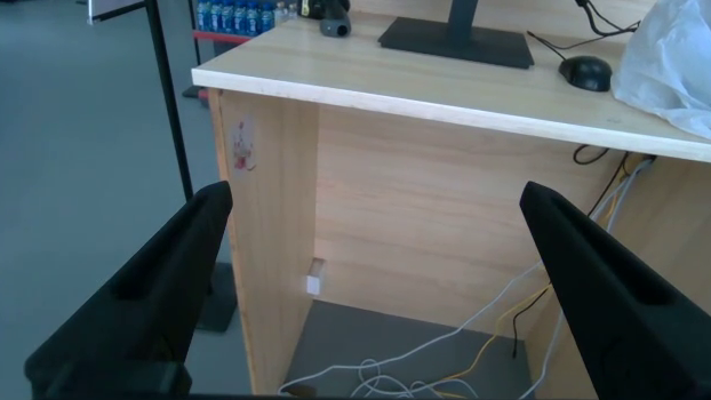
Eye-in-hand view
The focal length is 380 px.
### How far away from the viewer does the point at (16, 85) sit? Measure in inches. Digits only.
97.3

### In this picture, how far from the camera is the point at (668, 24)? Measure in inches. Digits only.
16.5

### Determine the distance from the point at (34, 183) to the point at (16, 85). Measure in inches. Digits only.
48.1

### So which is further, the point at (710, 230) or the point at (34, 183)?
point at (34, 183)

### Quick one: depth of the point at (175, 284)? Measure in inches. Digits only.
3.3

